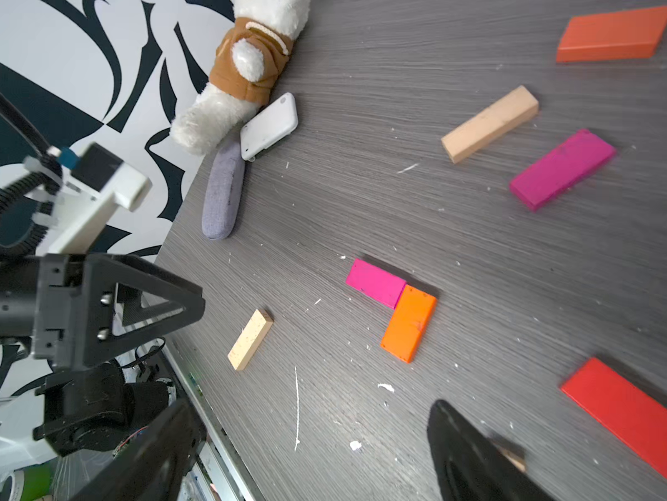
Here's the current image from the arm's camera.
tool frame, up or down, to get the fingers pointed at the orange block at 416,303 Down.
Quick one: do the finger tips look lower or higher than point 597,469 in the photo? Higher.
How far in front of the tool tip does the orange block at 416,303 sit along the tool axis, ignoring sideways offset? Approx. 146 millimeters.
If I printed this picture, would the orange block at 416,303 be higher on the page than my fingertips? Yep.
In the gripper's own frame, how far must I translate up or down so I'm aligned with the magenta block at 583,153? 56 millimeters up.
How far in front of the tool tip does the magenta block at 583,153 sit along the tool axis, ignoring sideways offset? Approx. 159 millimeters.
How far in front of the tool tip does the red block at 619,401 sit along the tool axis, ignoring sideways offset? Approx. 55 millimeters.
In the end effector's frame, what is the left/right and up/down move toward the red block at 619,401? 187 millimeters right / 65 millimeters down.
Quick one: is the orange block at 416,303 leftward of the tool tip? Nope.
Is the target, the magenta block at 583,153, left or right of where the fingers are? Right.
